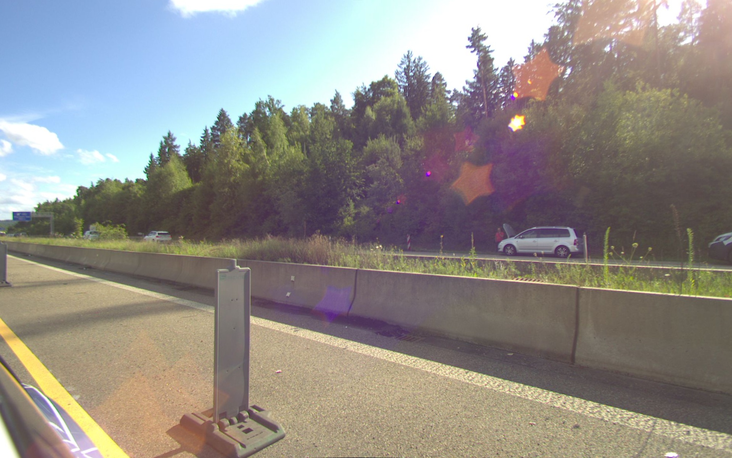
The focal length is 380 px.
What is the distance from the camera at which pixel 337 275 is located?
6981 millimetres

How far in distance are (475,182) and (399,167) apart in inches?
298

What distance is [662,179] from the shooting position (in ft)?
63.2

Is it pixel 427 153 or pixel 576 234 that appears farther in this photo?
pixel 427 153

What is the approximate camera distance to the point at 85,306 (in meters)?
8.00

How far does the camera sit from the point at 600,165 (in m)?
22.5

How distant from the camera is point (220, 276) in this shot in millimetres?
9722

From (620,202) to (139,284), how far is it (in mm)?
24165

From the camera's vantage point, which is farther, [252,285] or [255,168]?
[255,168]

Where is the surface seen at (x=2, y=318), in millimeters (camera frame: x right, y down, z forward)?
(-6434, 1594, 6848)

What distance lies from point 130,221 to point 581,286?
280 feet

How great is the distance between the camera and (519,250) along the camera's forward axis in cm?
2090

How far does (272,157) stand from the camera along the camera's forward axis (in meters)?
44.9

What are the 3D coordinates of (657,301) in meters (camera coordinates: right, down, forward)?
(3.06, 0.74, 3.91)

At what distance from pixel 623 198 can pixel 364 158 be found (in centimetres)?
3525

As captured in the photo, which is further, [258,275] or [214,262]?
[214,262]

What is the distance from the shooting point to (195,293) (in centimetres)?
1010

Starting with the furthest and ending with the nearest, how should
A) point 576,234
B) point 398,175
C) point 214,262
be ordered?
point 398,175
point 576,234
point 214,262

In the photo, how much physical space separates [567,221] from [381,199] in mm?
16723

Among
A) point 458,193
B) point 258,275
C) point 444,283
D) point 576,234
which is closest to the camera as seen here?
point 444,283

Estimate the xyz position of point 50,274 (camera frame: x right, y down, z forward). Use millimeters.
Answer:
(-12350, 1804, 15188)

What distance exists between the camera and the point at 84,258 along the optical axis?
728 inches

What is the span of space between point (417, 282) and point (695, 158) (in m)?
20.7
